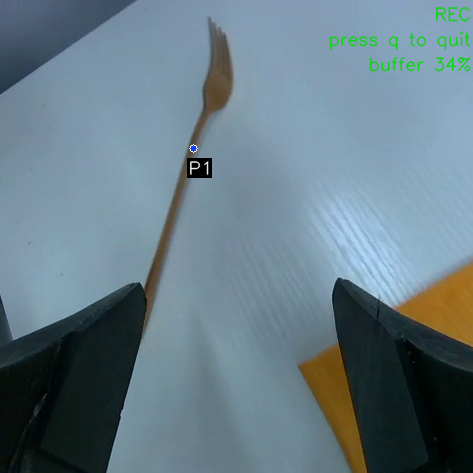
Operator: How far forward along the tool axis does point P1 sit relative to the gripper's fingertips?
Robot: 11.8 centimetres.
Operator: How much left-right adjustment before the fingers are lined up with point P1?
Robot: Left 3.1 centimetres.
